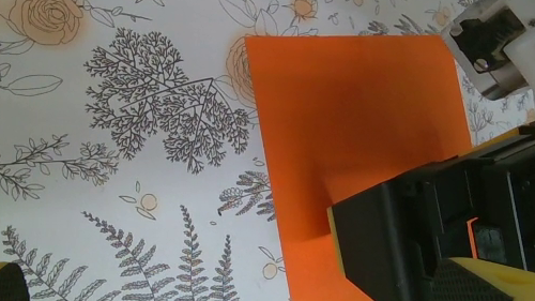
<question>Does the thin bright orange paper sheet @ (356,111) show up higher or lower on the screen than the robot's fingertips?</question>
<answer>higher</answer>
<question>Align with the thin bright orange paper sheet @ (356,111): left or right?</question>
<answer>right</answer>
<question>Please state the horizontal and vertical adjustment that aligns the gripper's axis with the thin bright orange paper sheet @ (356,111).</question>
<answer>8.1 cm to the right and 3.2 cm down</answer>
